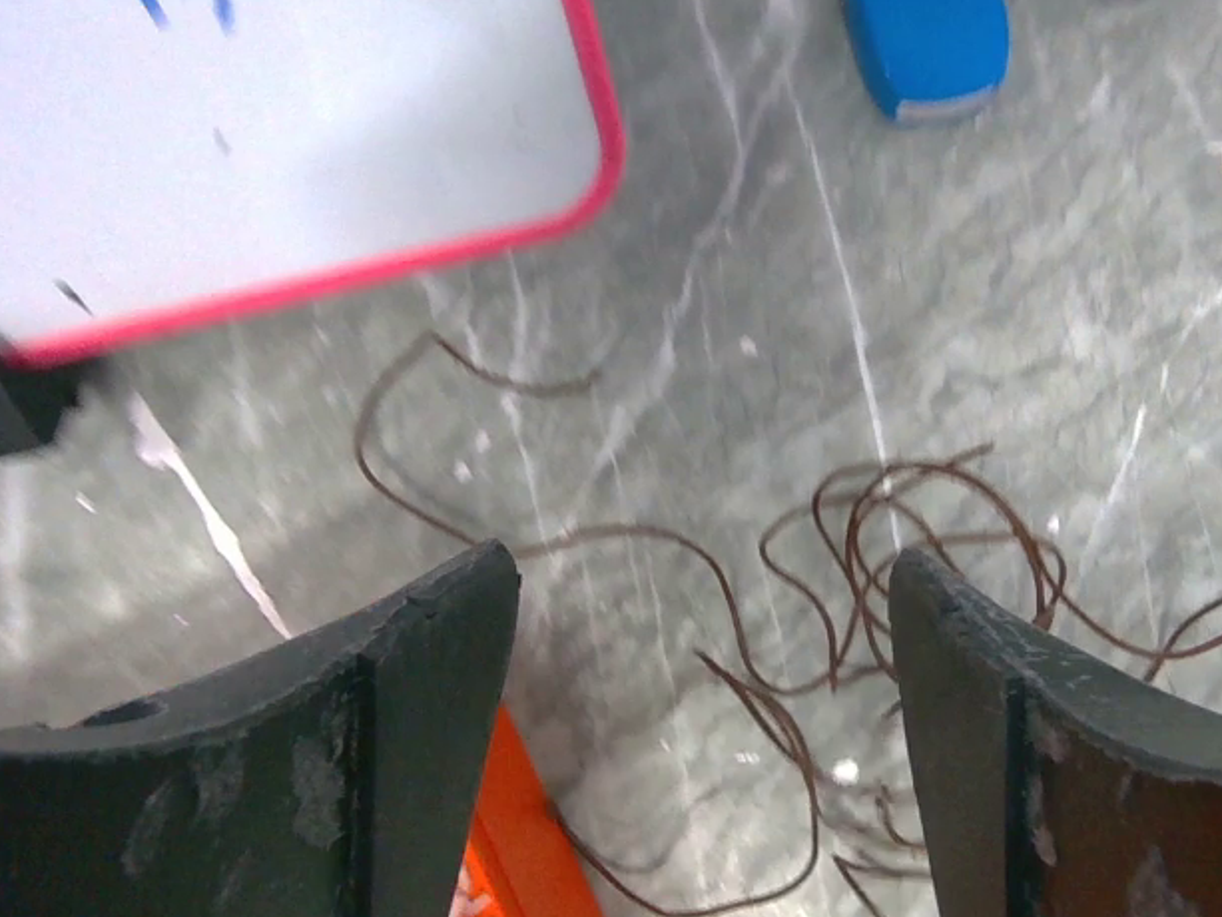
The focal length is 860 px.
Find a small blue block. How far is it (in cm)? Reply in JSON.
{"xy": [927, 18], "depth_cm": 24.9}
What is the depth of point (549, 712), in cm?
25.4
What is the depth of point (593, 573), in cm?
25.7
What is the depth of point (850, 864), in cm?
25.6
